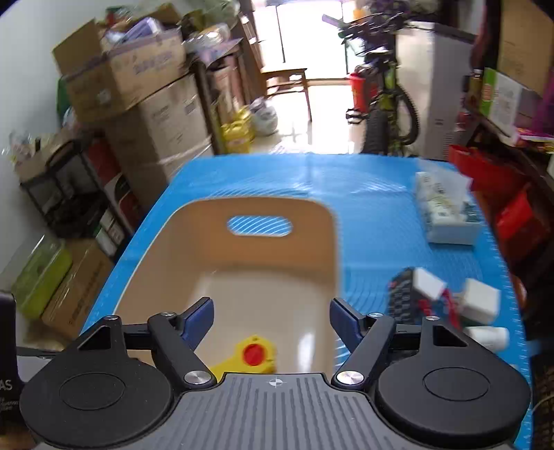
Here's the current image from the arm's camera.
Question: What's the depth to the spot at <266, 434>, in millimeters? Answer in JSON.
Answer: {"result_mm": 40}

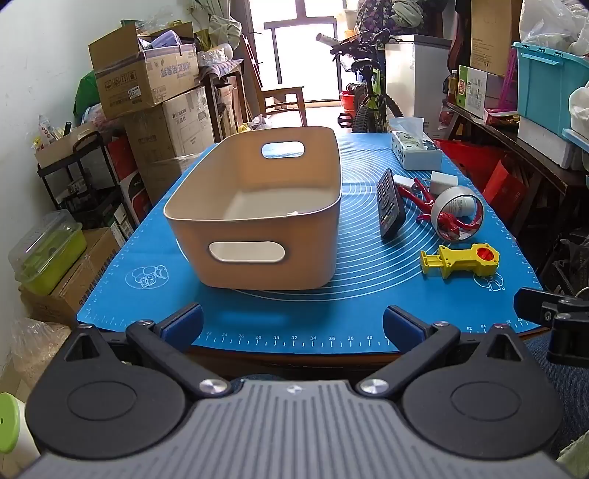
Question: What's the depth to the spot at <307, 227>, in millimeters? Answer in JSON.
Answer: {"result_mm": 256}

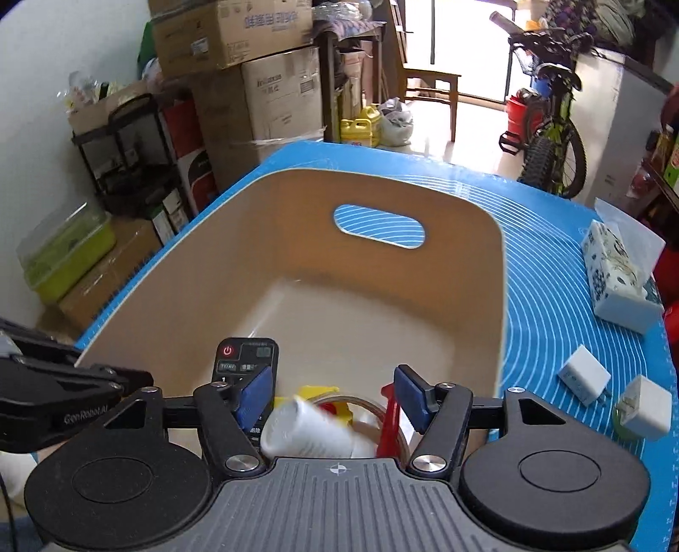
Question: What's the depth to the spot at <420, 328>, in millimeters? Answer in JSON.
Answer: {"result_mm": 283}

